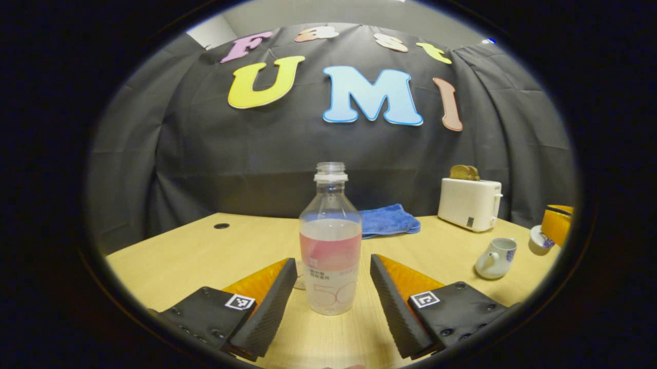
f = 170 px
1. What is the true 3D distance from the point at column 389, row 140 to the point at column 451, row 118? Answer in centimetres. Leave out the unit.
37.9
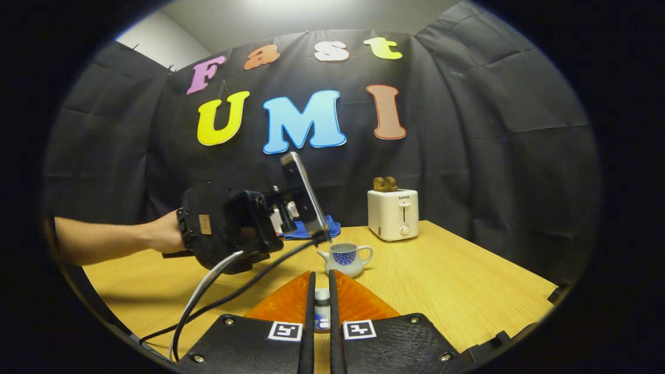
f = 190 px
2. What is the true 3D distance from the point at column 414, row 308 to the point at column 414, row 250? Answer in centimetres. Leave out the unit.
24.4
